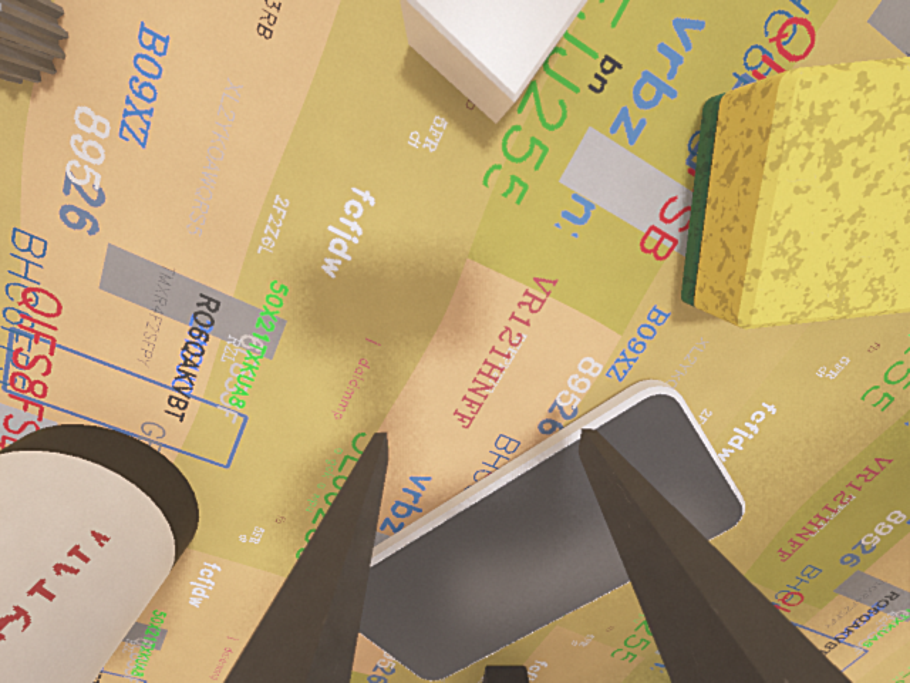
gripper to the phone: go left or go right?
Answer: right
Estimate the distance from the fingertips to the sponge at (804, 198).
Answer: 98 mm
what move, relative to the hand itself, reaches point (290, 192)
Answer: left 55 mm, up 69 mm, forward 21 mm
